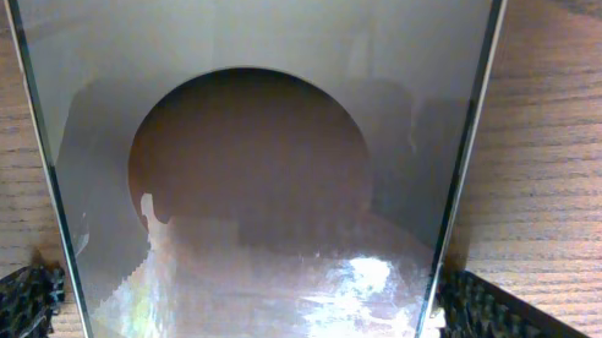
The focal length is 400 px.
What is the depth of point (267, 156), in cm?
7.9
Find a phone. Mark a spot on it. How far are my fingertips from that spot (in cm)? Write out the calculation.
Where the fingertips would meet: pixel (253, 292), depth ≈ 9.5 cm
Phone: pixel (256, 64), depth ≈ 7.2 cm
Ahead = object depth − fingertip depth = 7.2 − 9.5 = -2.3 cm
Right of the fingertips ≈ 0.1 cm
Down from the fingertips ≈ -4.9 cm
Total distance = √(ahead² + right² + down²) = √((-2.3)² + 0.1² + (-4.9)²) = 5.4 cm
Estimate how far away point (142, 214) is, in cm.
8.5
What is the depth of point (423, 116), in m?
0.08
